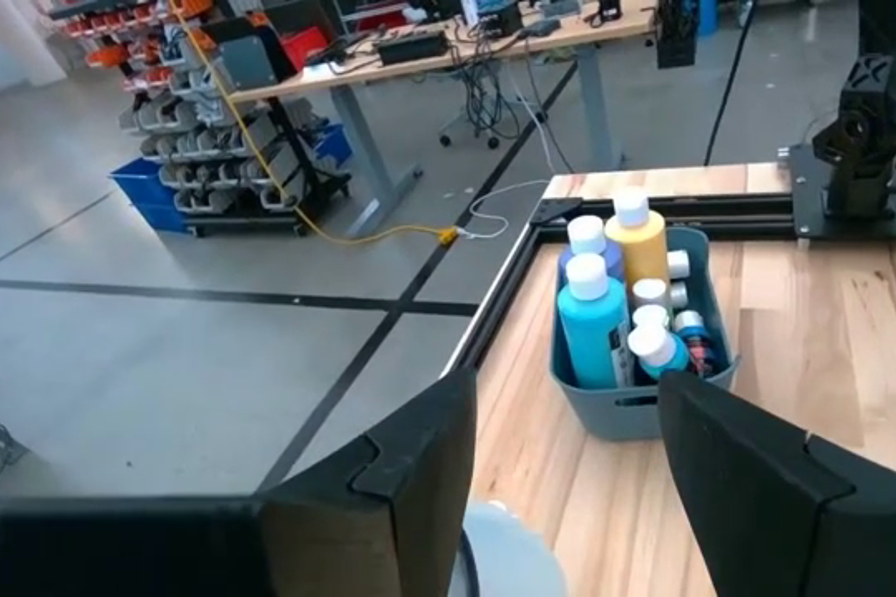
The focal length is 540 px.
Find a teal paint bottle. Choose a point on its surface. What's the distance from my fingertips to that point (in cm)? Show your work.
Where the fingertips would meet: pixel (571, 397), depth ~ 11.0 cm
Teal paint bottle: pixel (593, 304), depth ~ 37.8 cm
Ahead = object depth - fingertip depth = 37.8 - 11.0 = 26.8 cm
Right of the fingertips ~ 4.0 cm
Down from the fingertips ~ -1.8 cm
Total distance = sqrt(ahead**2 + right**2 + down**2) = sqrt(26.8**2 + 4.0**2 + (-1.8)**2) = 27.2 cm
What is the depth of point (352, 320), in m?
2.178
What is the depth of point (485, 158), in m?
3.156
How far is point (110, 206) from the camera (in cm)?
394.4
